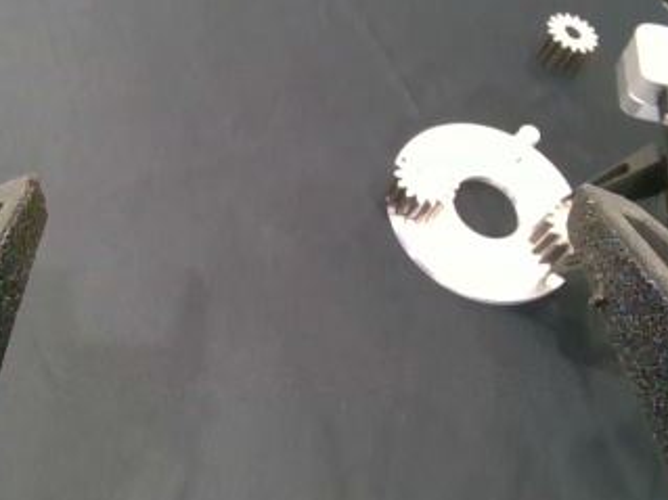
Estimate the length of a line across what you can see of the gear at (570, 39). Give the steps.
Physical size: about 4.4 cm
Edges: (563, 69), (576, 18)
Apparent size = sqrt((576 - 563)^2 + (69 - 18)^2) = 53 px
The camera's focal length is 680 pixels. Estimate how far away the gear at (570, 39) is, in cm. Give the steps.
Depth = focal length * physical size / apparent size = 680 * 4.4 / 53 = 56.5 cm
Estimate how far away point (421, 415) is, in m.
0.393
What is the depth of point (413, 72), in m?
0.528
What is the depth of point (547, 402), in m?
0.408
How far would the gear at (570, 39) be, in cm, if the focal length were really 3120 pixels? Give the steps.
Depth = focal length * physical size / apparent size = 3120 * 4.4 / 53 = 259.0 cm
